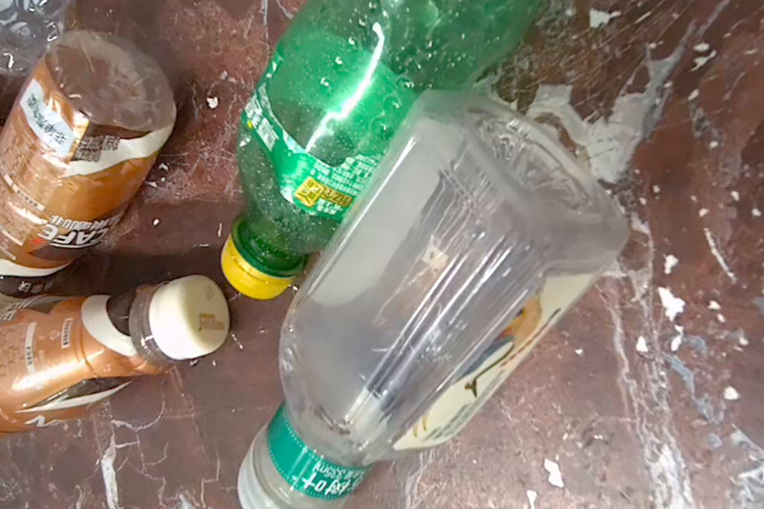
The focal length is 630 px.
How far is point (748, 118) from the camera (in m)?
0.183
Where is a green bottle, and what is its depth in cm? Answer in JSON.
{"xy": [421, 7], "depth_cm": 16.9}
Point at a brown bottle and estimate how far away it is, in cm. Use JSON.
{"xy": [35, 362], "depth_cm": 27.6}
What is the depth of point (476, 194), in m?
0.155
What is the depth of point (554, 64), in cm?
21.1
